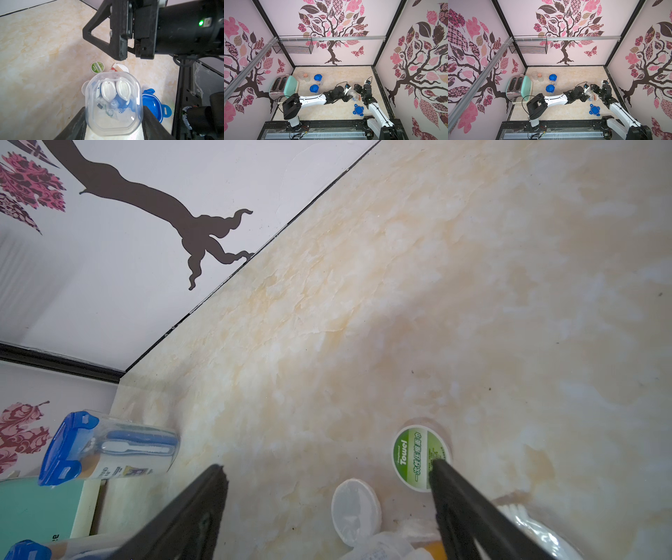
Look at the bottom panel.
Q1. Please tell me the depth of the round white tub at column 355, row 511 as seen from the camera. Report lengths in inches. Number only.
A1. 8.2

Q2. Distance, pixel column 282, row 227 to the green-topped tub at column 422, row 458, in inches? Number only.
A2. 19.0

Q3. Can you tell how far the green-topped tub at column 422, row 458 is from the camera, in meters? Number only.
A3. 0.197

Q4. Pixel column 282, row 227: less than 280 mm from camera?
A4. no

